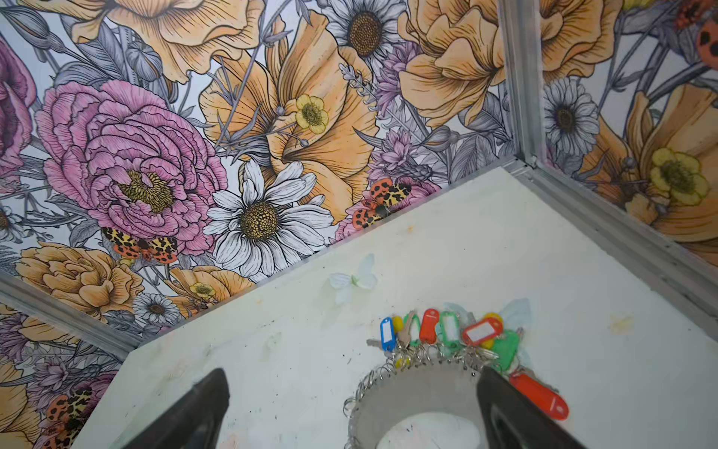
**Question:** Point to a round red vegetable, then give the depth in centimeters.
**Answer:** I don't see a round red vegetable.

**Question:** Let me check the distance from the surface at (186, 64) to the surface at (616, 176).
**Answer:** 66.5 cm

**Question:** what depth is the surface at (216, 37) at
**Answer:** 38.8 cm

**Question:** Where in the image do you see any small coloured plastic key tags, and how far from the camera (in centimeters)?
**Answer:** (447, 334), 32.0 cm

